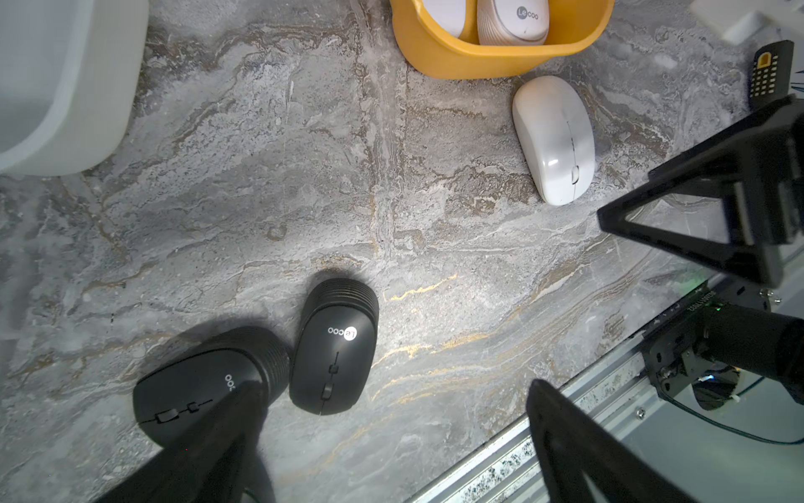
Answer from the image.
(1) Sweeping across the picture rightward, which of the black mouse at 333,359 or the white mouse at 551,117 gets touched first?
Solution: the black mouse
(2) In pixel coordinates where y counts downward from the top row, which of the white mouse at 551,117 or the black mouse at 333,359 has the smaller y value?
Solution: the white mouse
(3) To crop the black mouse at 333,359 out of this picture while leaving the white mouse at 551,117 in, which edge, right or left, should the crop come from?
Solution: left
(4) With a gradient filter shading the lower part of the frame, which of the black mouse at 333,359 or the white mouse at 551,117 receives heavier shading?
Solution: the black mouse
